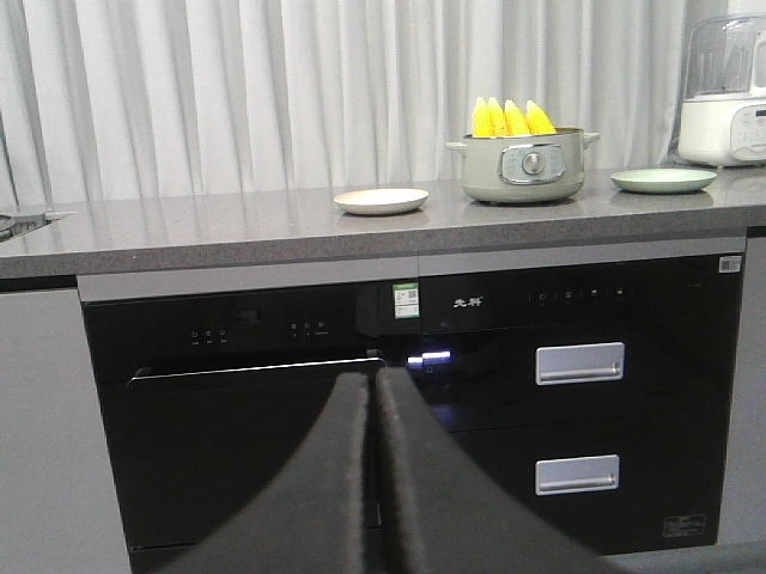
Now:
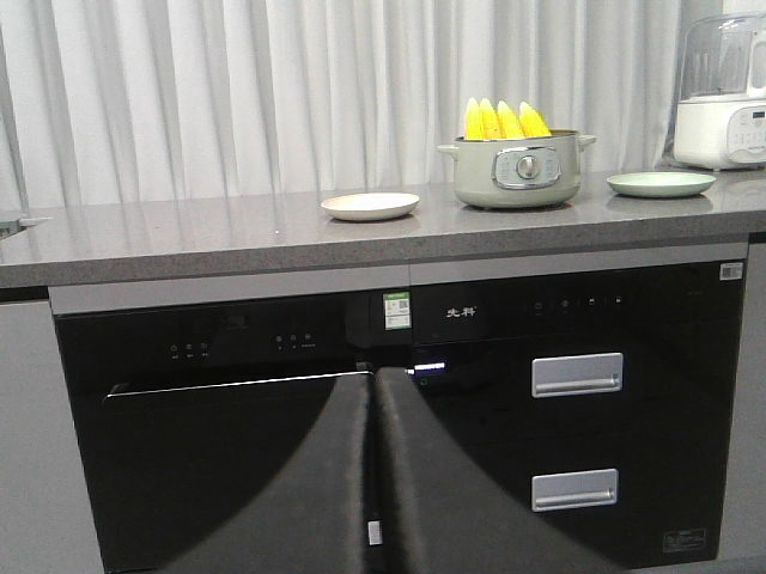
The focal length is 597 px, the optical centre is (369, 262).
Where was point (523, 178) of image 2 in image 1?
[529, 174]
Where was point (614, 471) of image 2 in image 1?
[615, 457]
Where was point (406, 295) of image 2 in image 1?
[415, 286]
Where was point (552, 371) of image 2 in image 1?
[555, 359]
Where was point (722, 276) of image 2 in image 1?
[721, 269]
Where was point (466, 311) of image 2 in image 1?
[472, 301]
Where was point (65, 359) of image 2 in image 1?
[92, 344]
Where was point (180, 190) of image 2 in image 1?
[197, 186]
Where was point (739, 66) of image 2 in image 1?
[742, 66]
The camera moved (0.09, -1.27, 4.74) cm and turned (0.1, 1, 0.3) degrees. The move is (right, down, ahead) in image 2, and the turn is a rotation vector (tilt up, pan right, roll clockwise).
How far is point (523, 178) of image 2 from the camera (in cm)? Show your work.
Same point in image 1: (529, 174)
Lens distortion: small
With the camera's turn undone = (529, 174) rotated by (-0.1, -1, -0.3) degrees = (517, 175)
Disparity in x = 517 - 523 = -6 px, too small to triangulate
Estimated depth ≈ 106.8 cm
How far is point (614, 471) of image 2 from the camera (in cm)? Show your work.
Same point in image 1: (615, 457)
Lens distortion: small
With the camera's turn undone = (615, 457) rotated by (-0.1, -1, -0.3) degrees = (604, 456)
Disparity in y = 456 - 471 = -15 px
Pixels from centre = 456 - 262 = 194 px
Depth = (focal length × move down - pixels from centre × move ahead) / disparity = (597 × (-1.27) - 194 × 4.74) / (-15) = (-758.19 - 919.56) / (-15) = -1677.75 / (-15) = 111.8 cm
